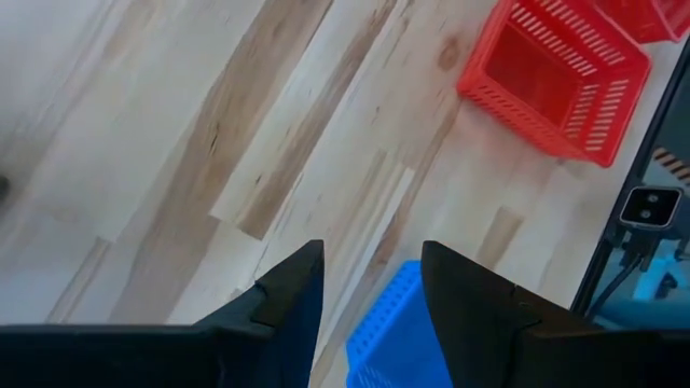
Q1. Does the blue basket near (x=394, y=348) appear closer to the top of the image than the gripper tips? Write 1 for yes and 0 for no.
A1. 0

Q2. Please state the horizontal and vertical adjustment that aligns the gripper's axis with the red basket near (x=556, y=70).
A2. 0.201 m to the right, 0.056 m up

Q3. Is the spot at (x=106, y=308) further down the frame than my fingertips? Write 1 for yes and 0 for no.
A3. 1

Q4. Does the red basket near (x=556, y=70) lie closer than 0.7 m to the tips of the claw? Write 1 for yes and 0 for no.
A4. 1

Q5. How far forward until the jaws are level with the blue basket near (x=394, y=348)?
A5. 0.146 m

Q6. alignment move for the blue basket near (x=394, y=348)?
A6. 0.030 m to the right, 0.175 m down

